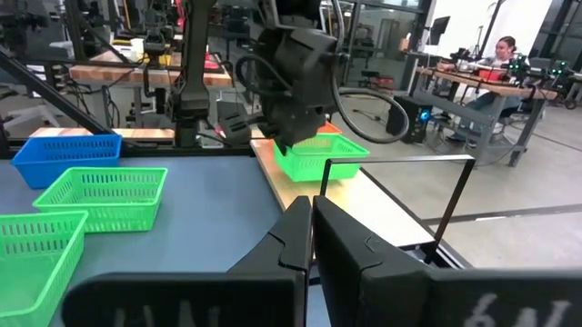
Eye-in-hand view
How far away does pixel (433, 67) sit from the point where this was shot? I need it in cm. I'd say 335 centimeters.
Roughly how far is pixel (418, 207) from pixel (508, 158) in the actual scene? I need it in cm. Looks like 200 centimeters.
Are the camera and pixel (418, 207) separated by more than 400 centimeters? no
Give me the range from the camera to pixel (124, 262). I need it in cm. 38 centimeters.
